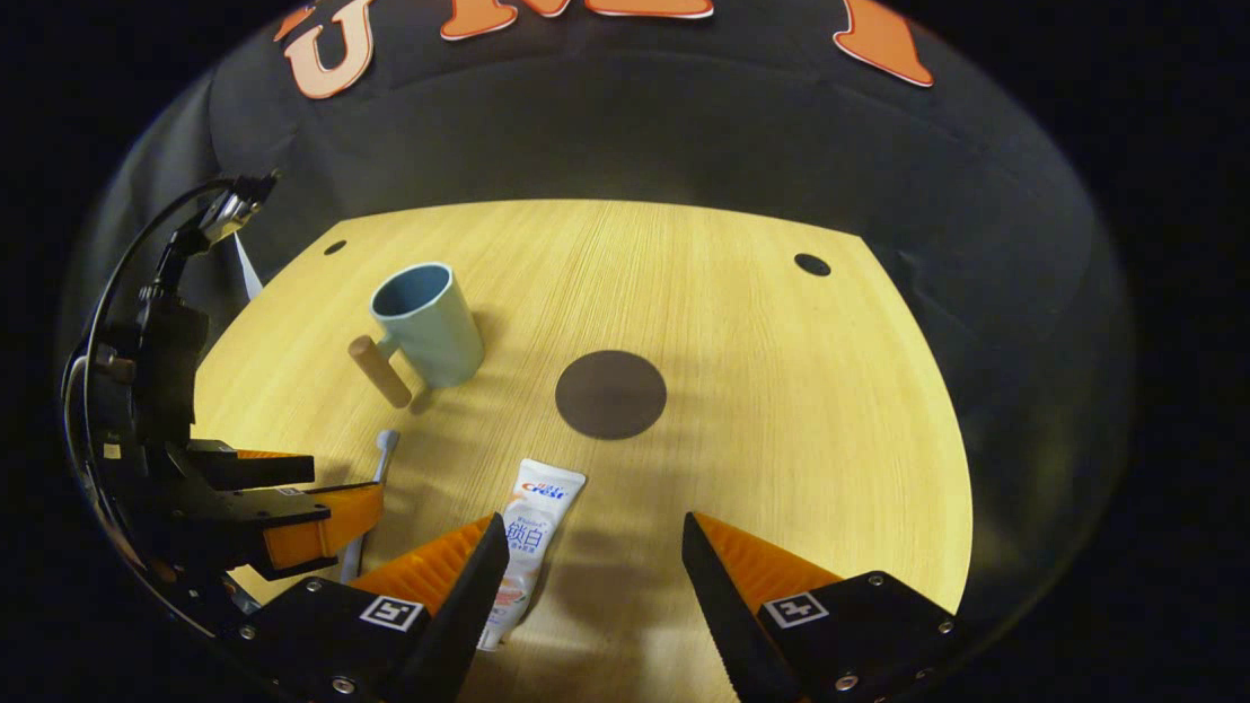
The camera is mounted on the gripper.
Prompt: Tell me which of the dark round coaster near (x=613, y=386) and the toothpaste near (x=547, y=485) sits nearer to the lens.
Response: That would be the toothpaste.

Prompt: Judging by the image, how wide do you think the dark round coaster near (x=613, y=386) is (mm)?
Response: Approximately 83 millimeters.

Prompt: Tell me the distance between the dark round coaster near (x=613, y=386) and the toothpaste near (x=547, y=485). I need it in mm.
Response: ~101 millimeters

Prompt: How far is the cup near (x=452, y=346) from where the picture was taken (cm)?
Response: It's roughly 26.2 centimeters from the lens.

